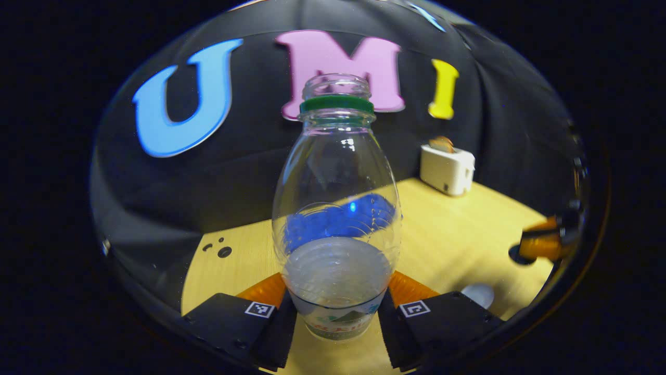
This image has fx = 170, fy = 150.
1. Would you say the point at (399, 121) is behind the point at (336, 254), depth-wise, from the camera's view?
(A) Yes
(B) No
A
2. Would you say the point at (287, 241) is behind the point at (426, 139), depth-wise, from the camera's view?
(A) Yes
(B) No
B
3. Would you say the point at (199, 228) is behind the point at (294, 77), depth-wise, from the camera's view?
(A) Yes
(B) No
A
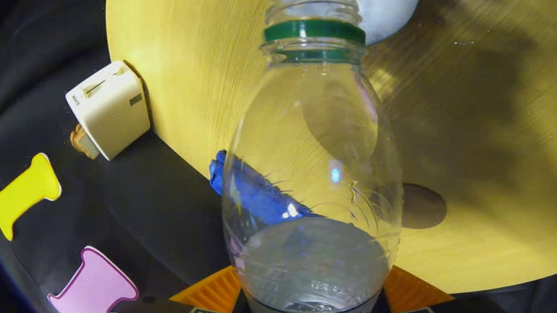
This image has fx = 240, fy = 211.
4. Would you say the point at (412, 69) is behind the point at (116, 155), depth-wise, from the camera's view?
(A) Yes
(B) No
B
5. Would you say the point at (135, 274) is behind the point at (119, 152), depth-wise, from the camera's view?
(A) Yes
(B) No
B
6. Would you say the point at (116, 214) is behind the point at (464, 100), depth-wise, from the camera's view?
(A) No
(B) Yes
B
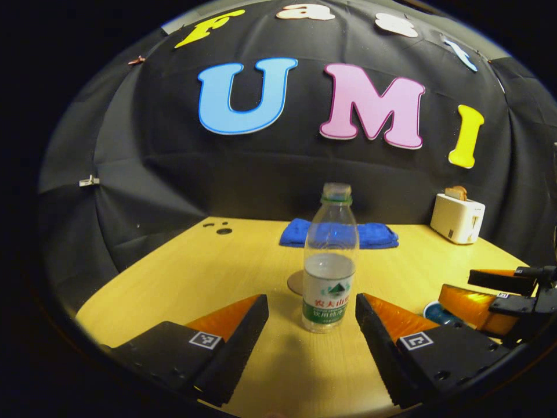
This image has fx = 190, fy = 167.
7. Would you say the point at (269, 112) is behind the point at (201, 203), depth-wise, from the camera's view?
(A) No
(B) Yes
A
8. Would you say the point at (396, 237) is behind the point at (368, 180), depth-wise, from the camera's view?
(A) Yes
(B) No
B
